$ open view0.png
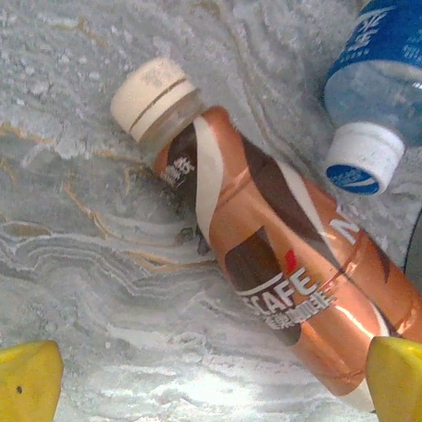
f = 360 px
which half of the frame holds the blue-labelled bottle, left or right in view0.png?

right

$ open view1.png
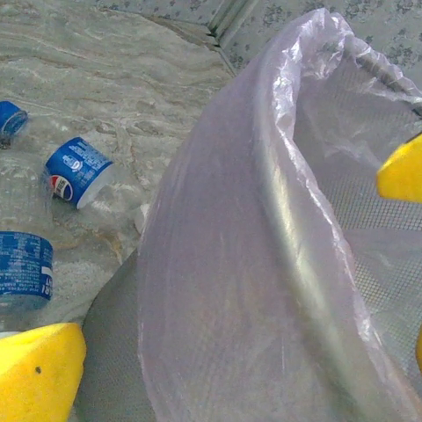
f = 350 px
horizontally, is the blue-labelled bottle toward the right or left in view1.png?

left

